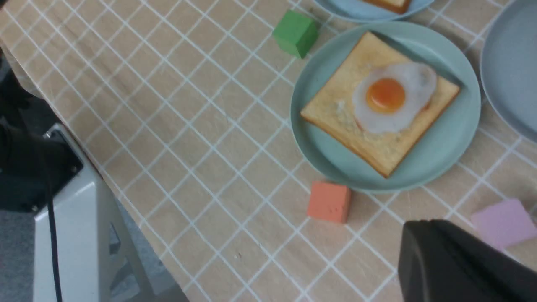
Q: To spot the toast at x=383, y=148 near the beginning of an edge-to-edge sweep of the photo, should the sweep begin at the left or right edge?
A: Right
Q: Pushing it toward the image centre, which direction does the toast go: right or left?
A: Left
